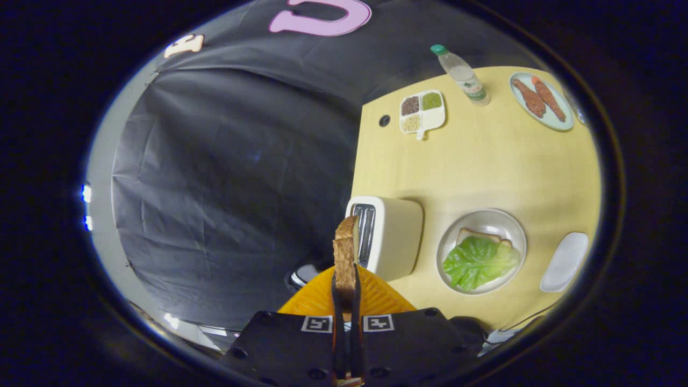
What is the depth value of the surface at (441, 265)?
Estimated at 34.7 cm.

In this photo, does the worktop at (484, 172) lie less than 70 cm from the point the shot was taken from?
Yes

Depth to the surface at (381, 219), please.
The camera is 33.2 cm from the surface at (381, 219).

